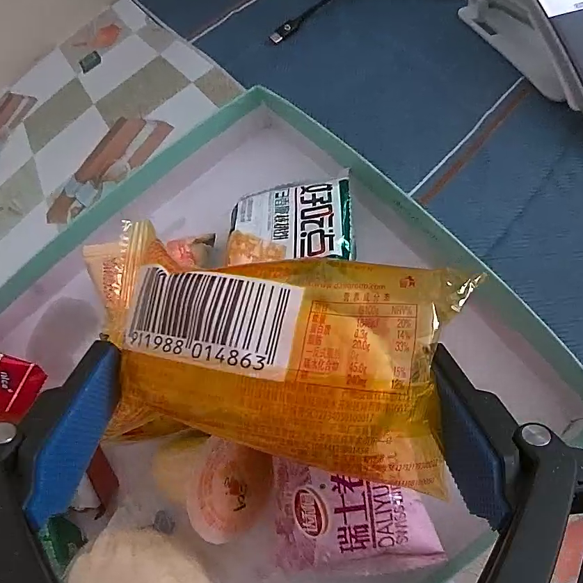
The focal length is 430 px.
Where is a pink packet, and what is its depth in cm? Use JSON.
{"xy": [347, 517], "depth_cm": 11.4}
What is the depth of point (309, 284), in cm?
10.4
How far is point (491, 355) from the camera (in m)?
0.157
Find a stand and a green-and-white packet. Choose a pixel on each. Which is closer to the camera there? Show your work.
Stand: pixel (520, 42), depth ≈ 23.0 cm
Green-and-white packet: pixel (298, 218), depth ≈ 18.2 cm
Compare the depths: 18.2 < 23.0
Closer to the camera: green-and-white packet
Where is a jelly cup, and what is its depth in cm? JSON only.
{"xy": [229, 497], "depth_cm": 13.3}
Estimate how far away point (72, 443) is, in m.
0.077
